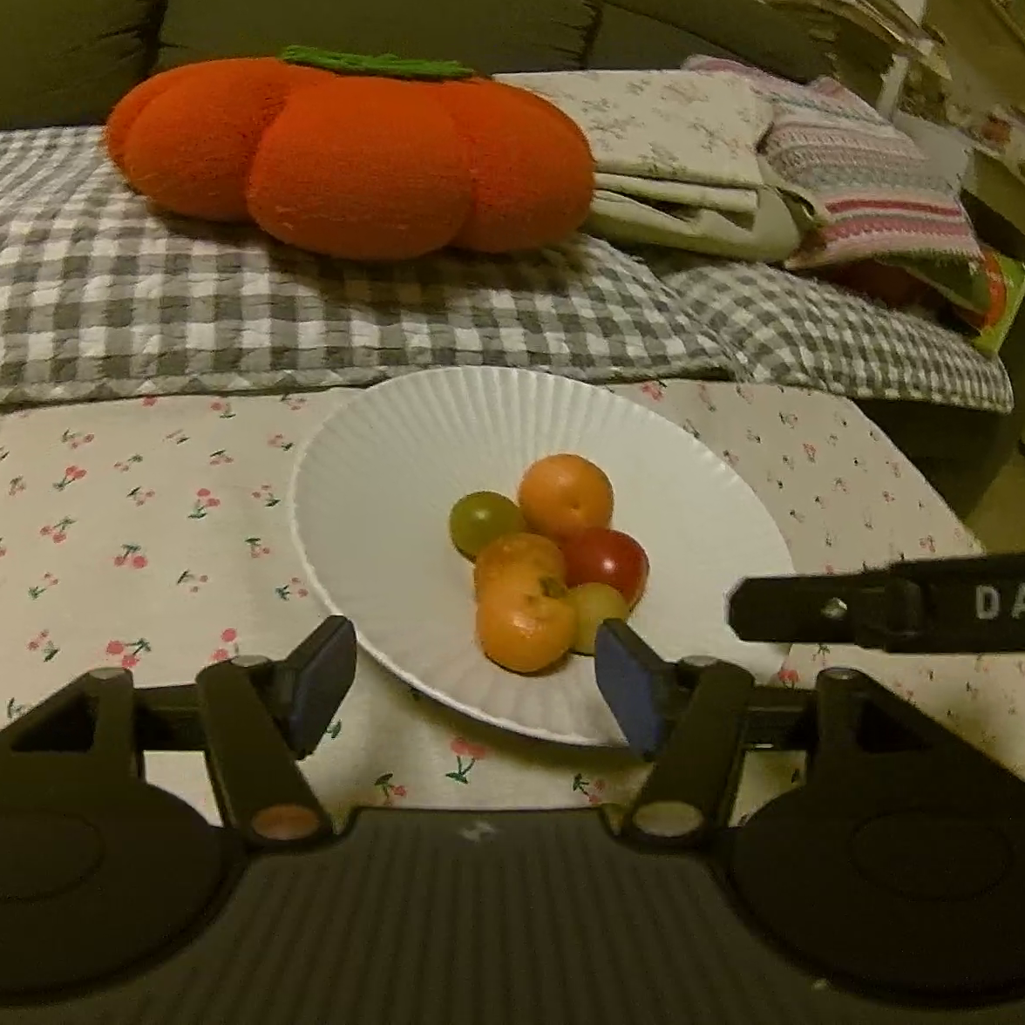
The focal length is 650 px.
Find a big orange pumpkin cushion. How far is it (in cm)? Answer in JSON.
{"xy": [355, 152], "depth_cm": 31.7}
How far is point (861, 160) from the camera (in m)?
0.589
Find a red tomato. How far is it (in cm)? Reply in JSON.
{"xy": [607, 559], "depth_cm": 25.6}
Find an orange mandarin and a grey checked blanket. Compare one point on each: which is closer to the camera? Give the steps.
Orange mandarin: pixel (525, 624), depth ≈ 20.8 cm
Grey checked blanket: pixel (135, 301), depth ≈ 31.4 cm
Depths: 20.8 < 31.4
Answer: orange mandarin
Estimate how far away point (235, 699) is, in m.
0.087
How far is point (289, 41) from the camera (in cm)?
66.4
